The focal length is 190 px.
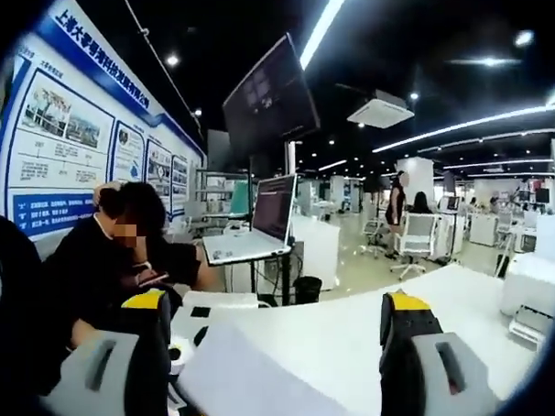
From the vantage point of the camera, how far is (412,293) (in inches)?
19.42

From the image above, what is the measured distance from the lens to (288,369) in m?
0.266

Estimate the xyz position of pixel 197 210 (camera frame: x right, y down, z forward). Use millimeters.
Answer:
(-1942, 55, 4405)

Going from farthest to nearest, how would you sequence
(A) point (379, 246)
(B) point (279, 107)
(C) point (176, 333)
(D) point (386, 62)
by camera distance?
(A) point (379, 246), (D) point (386, 62), (B) point (279, 107), (C) point (176, 333)

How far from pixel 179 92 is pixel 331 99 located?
2.611m

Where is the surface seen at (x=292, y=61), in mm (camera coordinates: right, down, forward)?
(47, -444, 462)

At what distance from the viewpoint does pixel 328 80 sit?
237.1 centimetres

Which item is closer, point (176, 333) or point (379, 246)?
point (176, 333)

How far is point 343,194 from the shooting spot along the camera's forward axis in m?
5.016

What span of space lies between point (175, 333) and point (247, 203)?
1226 millimetres

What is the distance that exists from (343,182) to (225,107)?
15.089ft

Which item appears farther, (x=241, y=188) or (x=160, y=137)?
(x=160, y=137)

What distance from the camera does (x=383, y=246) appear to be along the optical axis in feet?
11.649

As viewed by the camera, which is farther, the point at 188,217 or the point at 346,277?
the point at 188,217

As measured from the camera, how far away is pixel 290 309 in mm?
498

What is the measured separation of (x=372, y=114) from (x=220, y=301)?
3.396m

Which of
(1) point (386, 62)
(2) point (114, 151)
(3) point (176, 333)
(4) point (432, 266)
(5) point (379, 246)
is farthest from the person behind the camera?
(5) point (379, 246)

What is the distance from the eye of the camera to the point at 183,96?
2.744 metres

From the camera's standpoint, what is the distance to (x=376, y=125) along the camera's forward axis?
311.9cm

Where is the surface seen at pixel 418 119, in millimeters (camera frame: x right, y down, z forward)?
(2924, -1836, 2903)

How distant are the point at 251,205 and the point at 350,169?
4222 mm

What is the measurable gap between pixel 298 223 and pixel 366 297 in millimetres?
1869

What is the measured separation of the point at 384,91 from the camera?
234.9 cm
